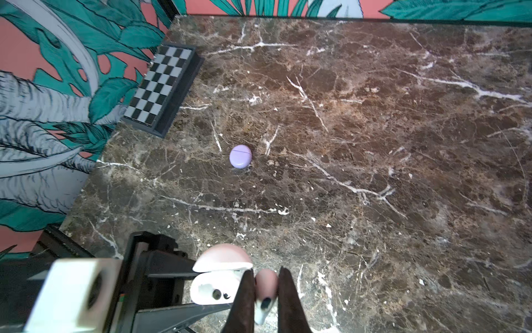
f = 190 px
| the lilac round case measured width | 4.8 centimeters. |
